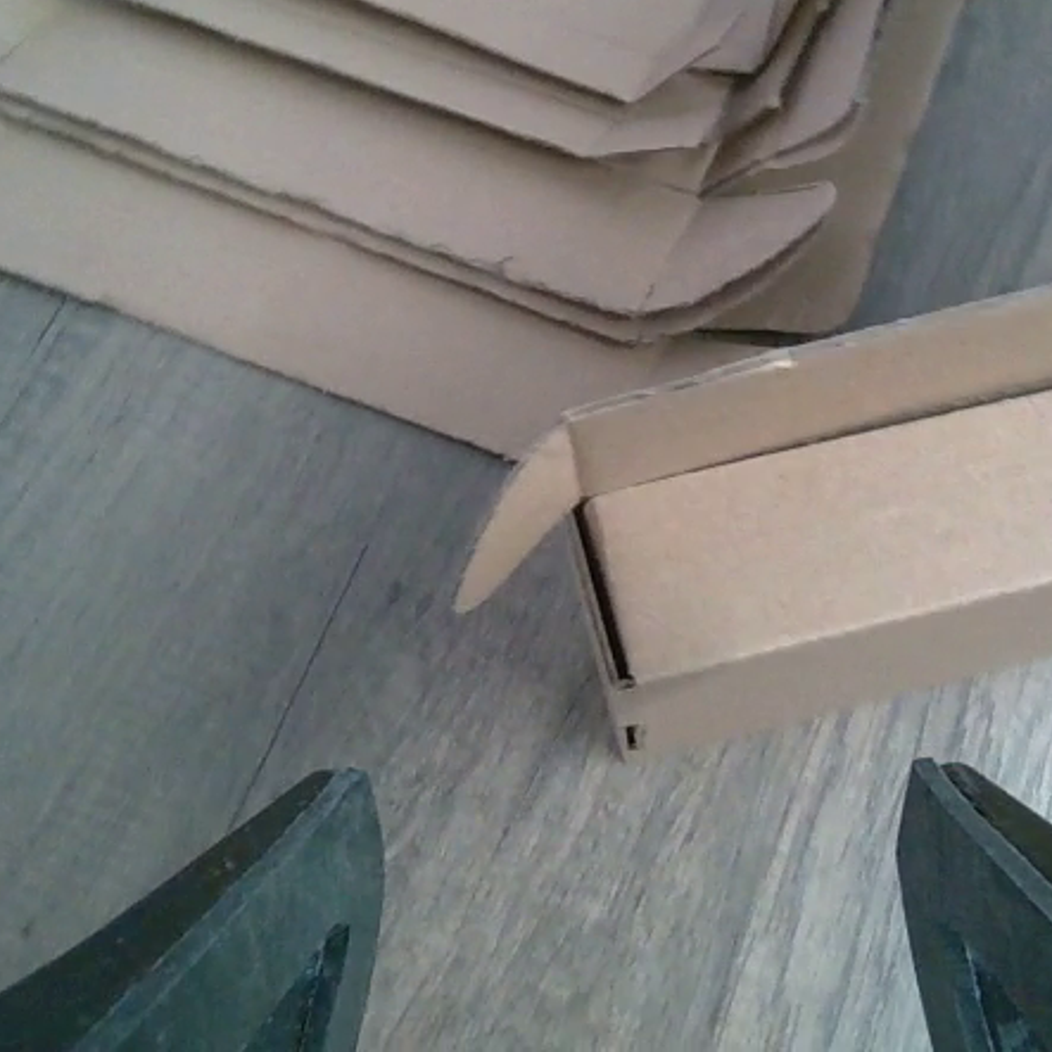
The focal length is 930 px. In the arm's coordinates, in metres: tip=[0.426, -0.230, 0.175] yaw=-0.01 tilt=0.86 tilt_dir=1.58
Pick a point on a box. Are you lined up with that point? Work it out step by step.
Box: at (920, 504)
Spot straight below the gripper: (658, 877)
Error right in the image ≈ 0.042 m
Error up in the image ≈ 0.046 m
Image right, in the arm's axes = (cos(yaw), sin(yaw)) = (cos(-0.01), sin(-0.01)) = (1.000, -0.010)
Image up, in the arm's axes = (-sin(yaw), cos(yaw)) = (0.010, 1.000)
Move = error right · image right + error up · image up = 0.042 · (1.000, -0.010) + 0.046 · (0.010, 1.000) = (0.042, 0.046) m
New position = tip + move = (0.426, -0.230) + (0.042, 0.046) = (0.468, -0.184) m
Length of the move = √(0.042² + 0.046²) = 0.062 m
Lined up (within 0.02 m)? 0.062 ≥ 0.02, so no
